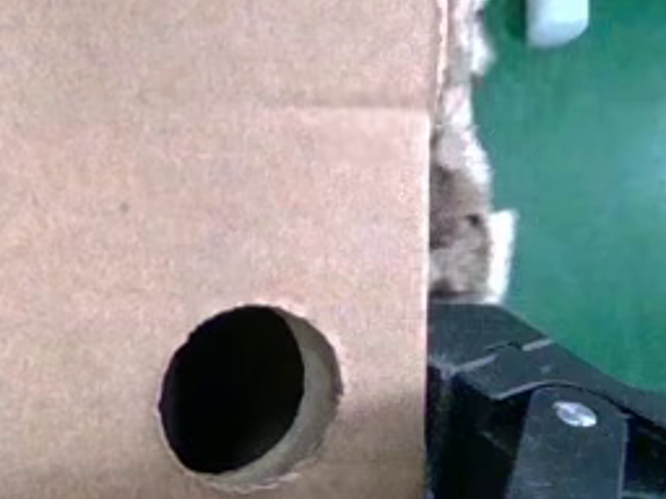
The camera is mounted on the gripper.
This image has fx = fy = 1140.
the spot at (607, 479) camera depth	11.0 centimeters
